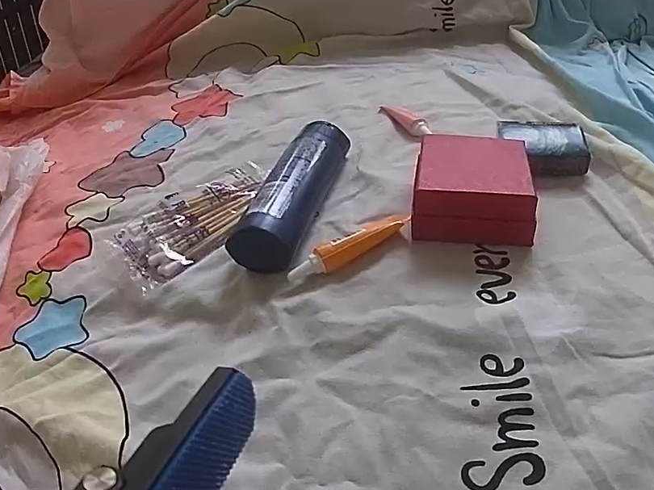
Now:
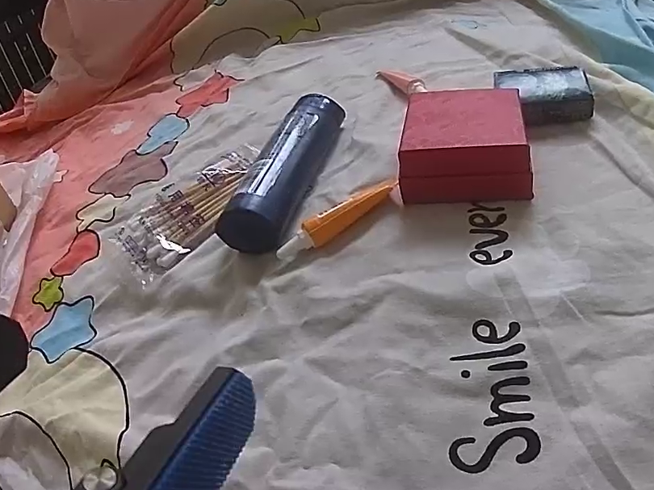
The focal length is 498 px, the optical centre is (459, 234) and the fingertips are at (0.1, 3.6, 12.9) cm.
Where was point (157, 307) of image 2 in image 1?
[157, 316]
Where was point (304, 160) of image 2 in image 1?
[314, 186]
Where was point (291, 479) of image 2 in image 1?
out of view
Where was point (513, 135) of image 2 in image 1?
[522, 185]
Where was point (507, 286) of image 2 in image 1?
[511, 324]
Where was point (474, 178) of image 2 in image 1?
[483, 222]
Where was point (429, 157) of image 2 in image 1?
[444, 198]
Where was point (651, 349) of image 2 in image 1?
[640, 388]
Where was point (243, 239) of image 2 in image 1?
[255, 258]
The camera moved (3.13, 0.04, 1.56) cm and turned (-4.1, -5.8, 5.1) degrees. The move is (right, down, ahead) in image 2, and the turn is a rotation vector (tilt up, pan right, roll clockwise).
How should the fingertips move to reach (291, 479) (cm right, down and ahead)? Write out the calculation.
In image 1: out of view, so can't triangulate
Depth by eye: about 16.8 cm
Right of the camera: about -6.5 cm
Down from the camera: about 9.5 cm
From the fingertips = (right, down, depth) - fingertips = (-6.5, 9.5, 16.8) - (0.1, 3.6, 12.9) = (-6.6, 5.9, 3.9) cm
Would closing now pinch that exact spot? no
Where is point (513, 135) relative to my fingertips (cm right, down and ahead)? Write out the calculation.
In image 1: (522, 185)
Lens distortion: small
Without the rotation = (522, 185) rotated by (4.1, 5.8, -5.1) degrees = (569, 140)
Shift in x = 569 - 513 = 56 px
Pixels from centre = 569 - 459 = 110 px
Depth = (focal length * move right - pixels from centre * move ahead) / shift = (498 * 3.13 - 110 * 1.56) / 56 = (1558.74 - 171.6) / 56 = 1387.14 / 56 = 24.8 cm
Right of the camera: about 2.8 cm
Down from the camera: about -5.1 cm
From the fingertips = (right, down, depth) - fingertips = (2.8, -5.1, 24.8) - (0.1, 3.6, 12.9) = (2.7, -8.7, 11.9) cm
Would closing now pinch that exact spot? no
